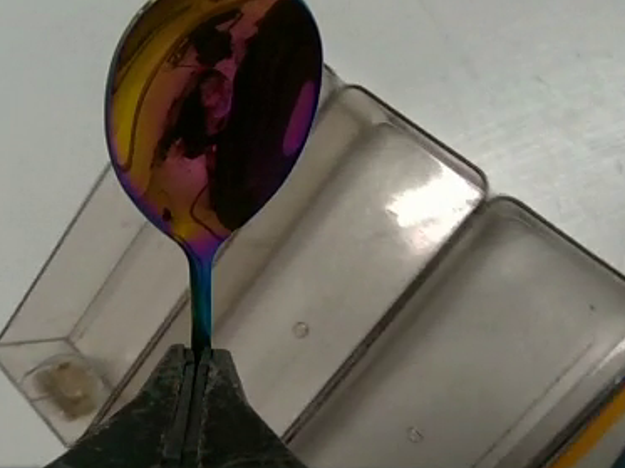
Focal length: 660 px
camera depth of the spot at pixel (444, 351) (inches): 12.9
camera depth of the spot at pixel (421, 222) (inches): 13.2
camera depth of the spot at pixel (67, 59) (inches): 16.4
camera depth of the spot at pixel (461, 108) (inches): 13.2
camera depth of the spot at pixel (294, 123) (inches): 5.4
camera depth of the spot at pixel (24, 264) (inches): 16.4
